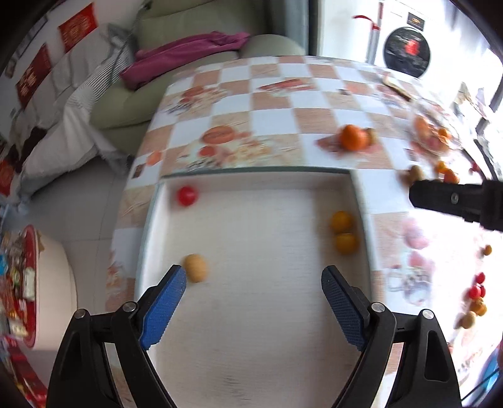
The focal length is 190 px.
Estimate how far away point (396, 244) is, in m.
0.172
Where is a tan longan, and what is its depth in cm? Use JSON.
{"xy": [196, 267], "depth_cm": 16.1}
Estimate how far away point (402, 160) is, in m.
0.215
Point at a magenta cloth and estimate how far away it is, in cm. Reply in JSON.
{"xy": [188, 53], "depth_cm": 55.9}
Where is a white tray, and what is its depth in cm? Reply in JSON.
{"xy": [257, 314], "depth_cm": 15.8}
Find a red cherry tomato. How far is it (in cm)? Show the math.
Position in the image: (187, 195)
Opposite edges: (182, 186), (191, 205)
Apparent span = √((191 − 182)² + (205 − 186)²) = 21 px
Actual span ≈ 2.3 cm
Distance = focal length × actual span ÷ apparent span = 190 × 2.3 ÷ 21 = 20.8 cm
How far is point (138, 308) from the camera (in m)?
0.067
